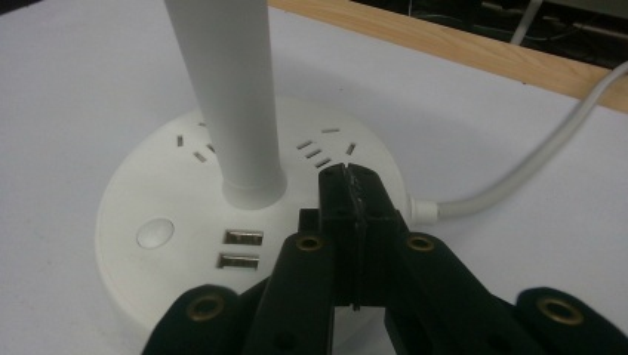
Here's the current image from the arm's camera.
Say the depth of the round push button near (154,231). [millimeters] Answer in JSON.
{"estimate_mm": 109}

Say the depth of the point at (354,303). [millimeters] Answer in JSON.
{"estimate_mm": 76}

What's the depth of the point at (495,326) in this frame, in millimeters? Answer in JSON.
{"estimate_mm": 49}

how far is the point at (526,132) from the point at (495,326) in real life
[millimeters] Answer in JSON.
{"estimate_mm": 175}

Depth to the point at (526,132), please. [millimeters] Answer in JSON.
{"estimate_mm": 186}

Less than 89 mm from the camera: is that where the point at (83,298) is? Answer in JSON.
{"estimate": false}

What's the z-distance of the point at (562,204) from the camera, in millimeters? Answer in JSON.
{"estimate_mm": 154}

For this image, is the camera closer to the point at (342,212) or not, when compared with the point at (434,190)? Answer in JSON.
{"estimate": true}

